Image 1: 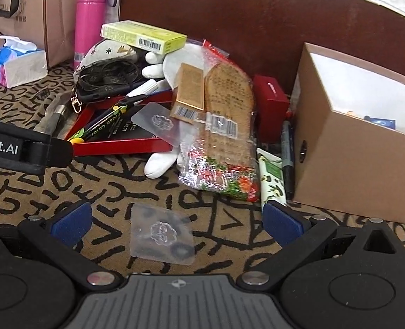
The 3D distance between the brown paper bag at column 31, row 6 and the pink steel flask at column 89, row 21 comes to 14.2 centimetres.
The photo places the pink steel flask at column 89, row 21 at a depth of 44.3 centimetres.
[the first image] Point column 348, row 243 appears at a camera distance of 8.5 centimetres.
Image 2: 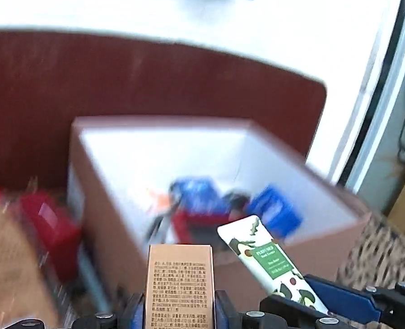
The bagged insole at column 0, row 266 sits 24.7 centimetres from the camera.
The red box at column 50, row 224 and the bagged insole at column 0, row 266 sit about 7.1 centimetres from each other.
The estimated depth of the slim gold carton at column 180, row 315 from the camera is 12.7 centimetres.
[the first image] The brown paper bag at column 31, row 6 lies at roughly 39.0 centimetres from the camera.
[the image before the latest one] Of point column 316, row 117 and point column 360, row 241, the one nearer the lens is point column 360, row 241.
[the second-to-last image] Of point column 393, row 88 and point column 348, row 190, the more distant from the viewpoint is point column 393, row 88.
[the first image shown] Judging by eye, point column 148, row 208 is 24.6 centimetres from the camera.
